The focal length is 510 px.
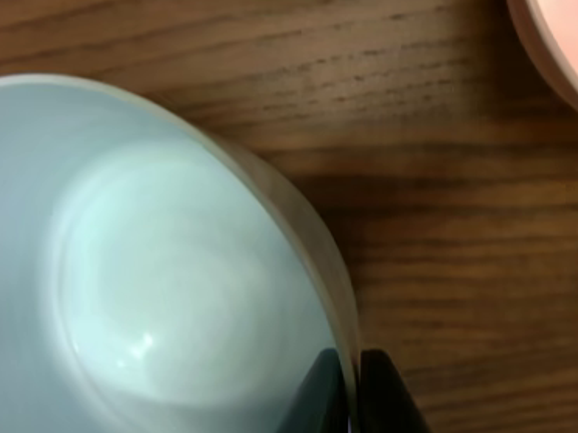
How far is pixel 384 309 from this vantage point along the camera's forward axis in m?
0.15

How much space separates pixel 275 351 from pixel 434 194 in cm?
6.4

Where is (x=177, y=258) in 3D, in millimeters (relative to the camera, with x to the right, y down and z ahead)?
(-31, 12, 149)

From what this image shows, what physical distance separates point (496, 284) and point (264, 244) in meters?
0.07

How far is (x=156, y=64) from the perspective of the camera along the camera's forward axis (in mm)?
146

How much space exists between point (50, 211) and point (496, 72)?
129 millimetres

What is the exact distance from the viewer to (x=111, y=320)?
15.2 centimetres

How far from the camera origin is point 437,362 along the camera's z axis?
14.8 cm

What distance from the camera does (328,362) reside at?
0.283 ft

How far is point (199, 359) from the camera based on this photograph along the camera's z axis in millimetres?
151

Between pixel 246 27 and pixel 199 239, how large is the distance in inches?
2.41

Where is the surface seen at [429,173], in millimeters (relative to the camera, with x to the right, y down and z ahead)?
(40, -12, 139)

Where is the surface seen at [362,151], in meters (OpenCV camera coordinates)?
(0.021, -0.019, 0.141)

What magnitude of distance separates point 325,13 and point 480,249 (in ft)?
0.26

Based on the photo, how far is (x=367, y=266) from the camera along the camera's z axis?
0.15 m

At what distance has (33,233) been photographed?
146 mm

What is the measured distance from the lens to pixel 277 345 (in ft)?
0.49

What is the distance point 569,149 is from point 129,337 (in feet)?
0.45
